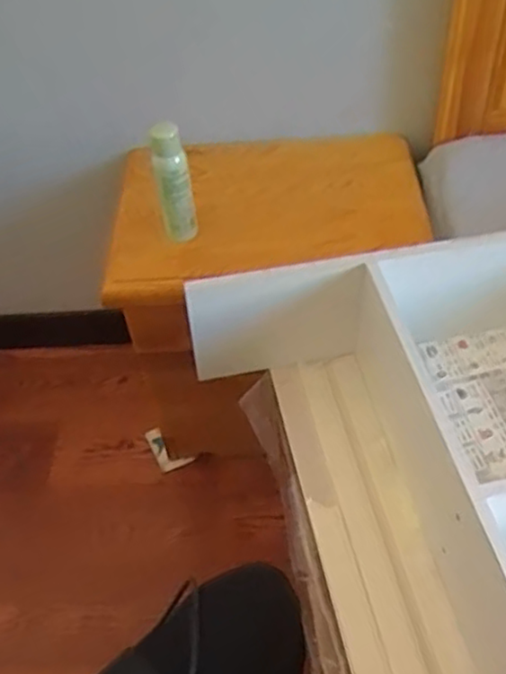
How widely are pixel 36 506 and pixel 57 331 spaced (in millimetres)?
360

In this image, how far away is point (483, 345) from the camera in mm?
803

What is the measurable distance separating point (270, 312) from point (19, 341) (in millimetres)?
832

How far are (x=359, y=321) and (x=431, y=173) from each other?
405 millimetres

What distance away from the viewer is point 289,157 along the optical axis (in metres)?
1.061

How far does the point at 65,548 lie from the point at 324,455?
2.049 ft

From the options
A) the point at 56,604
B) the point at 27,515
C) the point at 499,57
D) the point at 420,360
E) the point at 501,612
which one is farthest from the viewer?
the point at 27,515

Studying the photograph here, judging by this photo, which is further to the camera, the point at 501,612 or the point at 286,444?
the point at 286,444

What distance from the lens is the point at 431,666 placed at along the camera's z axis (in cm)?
58.7

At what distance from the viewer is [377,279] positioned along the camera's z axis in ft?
2.313

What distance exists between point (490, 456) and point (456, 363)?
12.3cm

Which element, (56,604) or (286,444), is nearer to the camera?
(286,444)

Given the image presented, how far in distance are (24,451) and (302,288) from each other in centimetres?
76.3

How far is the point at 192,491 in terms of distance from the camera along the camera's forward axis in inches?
46.94

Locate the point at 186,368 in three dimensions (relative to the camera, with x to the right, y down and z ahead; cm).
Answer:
(-9.6, 4.6, 100.2)

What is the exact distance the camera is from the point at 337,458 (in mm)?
723

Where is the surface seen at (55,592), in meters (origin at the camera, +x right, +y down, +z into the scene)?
(-0.312, 0.404, 1.092)

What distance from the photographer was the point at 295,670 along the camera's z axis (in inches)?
25.09

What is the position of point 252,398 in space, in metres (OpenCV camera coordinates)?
(-0.001, 0.073, 0.822)

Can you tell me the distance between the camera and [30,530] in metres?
1.174

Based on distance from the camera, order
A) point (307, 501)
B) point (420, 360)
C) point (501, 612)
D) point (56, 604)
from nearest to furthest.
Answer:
point (501, 612)
point (307, 501)
point (420, 360)
point (56, 604)

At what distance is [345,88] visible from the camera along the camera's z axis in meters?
1.056

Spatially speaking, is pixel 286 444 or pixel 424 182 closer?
pixel 286 444
